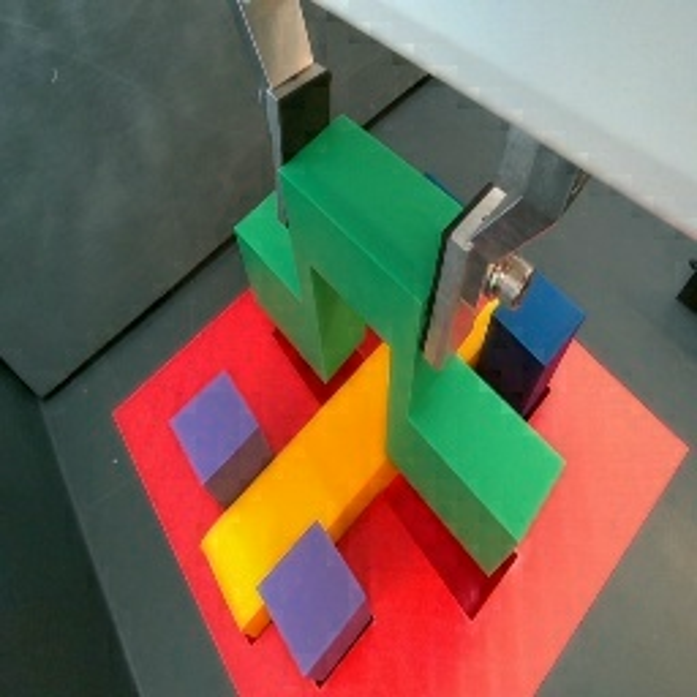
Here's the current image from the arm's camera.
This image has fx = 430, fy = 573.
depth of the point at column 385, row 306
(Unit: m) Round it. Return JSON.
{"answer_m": 0.14}
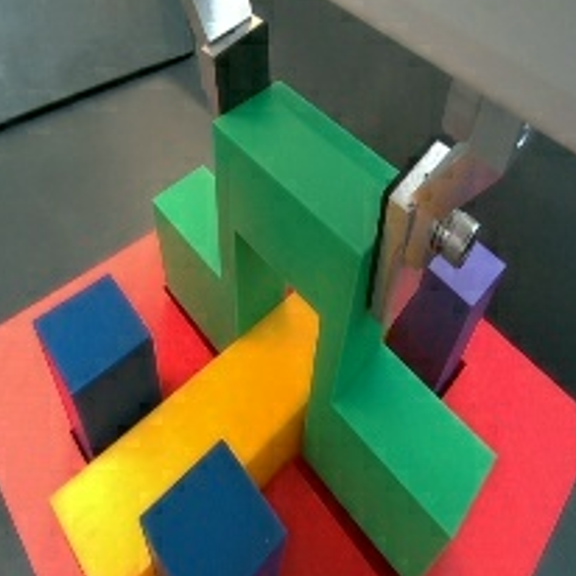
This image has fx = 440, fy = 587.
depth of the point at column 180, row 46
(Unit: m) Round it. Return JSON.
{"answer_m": 0.48}
